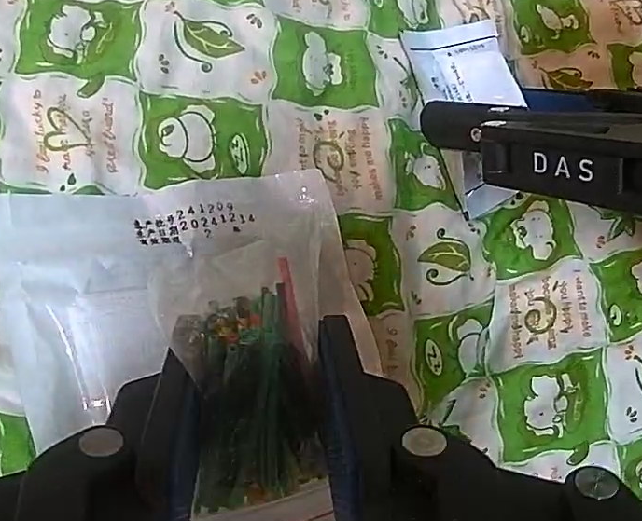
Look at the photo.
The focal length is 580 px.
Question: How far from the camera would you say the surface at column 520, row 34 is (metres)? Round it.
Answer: Approx. 0.27 m

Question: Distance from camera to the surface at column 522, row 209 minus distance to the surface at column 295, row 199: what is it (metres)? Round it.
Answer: Approx. 0.04 m

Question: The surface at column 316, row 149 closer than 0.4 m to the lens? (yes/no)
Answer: Yes

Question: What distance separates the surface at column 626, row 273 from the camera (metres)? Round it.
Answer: Approx. 0.21 m

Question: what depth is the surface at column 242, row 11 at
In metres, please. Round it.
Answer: Approx. 0.20 m

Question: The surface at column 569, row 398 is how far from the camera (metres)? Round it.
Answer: Approx. 0.20 m

